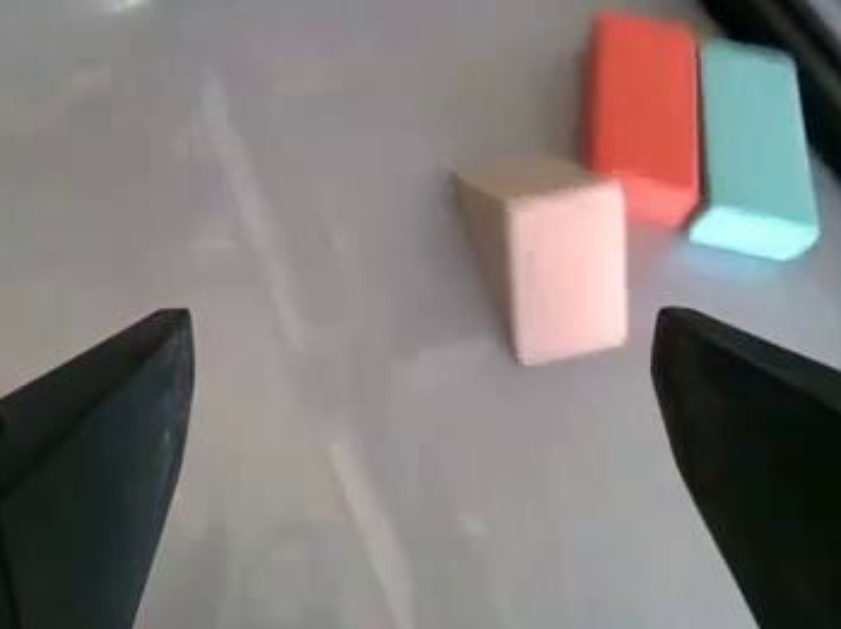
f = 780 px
Does the light-blue block at pixel (757, 220) lie within pixel columns 0 to width / 2?
A) yes B) no

B

Suppose a robot drags the light-blue block at pixel (757, 220) a little to the right. Relative to the image, is that away from the centre or toward the centre?
A) toward the centre B) away from the centre

B

Sweeping upward from the bottom border of the picture, would the red block at pixel (644, 87) be reached before the light-blue block at pixel (757, 220)?
A) yes B) no

B

